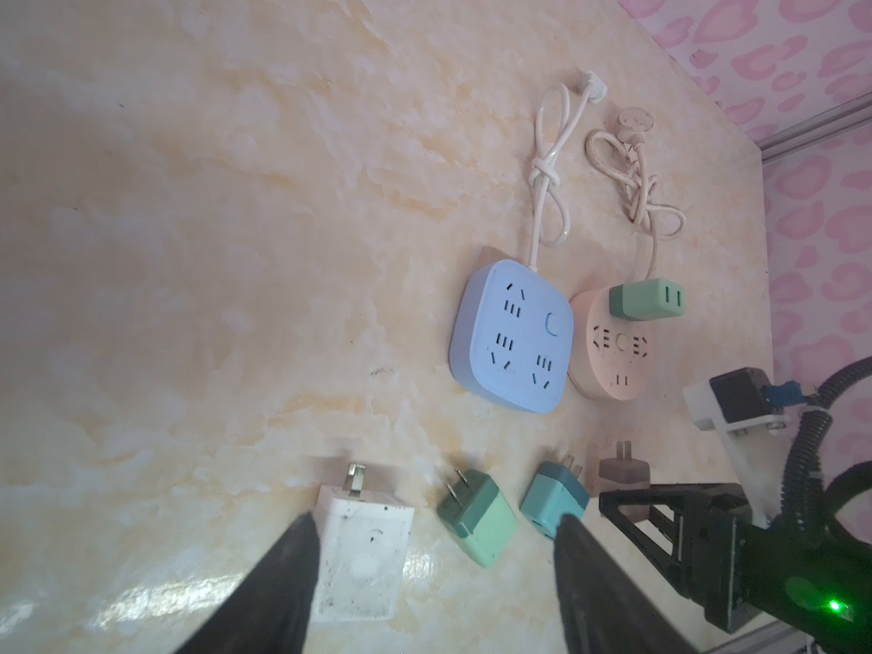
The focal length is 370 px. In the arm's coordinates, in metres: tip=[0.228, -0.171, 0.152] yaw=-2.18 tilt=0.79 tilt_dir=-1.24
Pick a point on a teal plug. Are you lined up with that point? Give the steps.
Teal plug: at (558, 496)
Where the gripper would land if lowered vertically: (302, 452)
Error right in the picture ≈ 0.188 m
Error up in the picture ≈ -0.043 m
Picture right, in the arm's axes = (cos(yaw), sin(yaw)) = (cos(-2.18), sin(-2.18)) = (-0.572, -0.820)
Picture up, in the arm's axes = (-sin(yaw), cos(yaw)) = (0.820, -0.572)
Move = error right × picture right + error up × picture up = 0.188 × (-0.572, -0.820) + (-0.043) × (0.820, -0.572) = (-0.143, -0.130) m
New position = tip + move = (0.228, -0.171) + (-0.143, -0.130) = (0.085, -0.301) m
Distance to move = √((-0.143)² + (-0.130)²) = 0.193 m
Lined up (within 0.02 m)? 0.193 ≥ 0.02, so no
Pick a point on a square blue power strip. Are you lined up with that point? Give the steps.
Square blue power strip: at (514, 323)
Where the gripper would land if lowered vertically: (302, 452)
Error right in the picture ≈ 0.142 m
Error up in the picture ≈ 0.080 m
Picture right, in the arm's axes = (cos(yaw), sin(yaw)) = (cos(-2.18), sin(-2.18)) = (-0.572, -0.820)
Picture up, in the arm's axes = (-sin(yaw), cos(yaw)) = (0.820, -0.572)
Move = error right × picture right + error up × picture up = 0.142 × (-0.572, -0.820) + 0.080 × (0.820, -0.572) = (-0.016, -0.162) m
New position = tip + move = (0.228, -0.171) + (-0.016, -0.162) = (0.212, -0.333) m
Distance to move = √((-0.016)² + (-0.162)²) = 0.163 m
Lined up (within 0.02 m)? 0.163 ≥ 0.02, so no
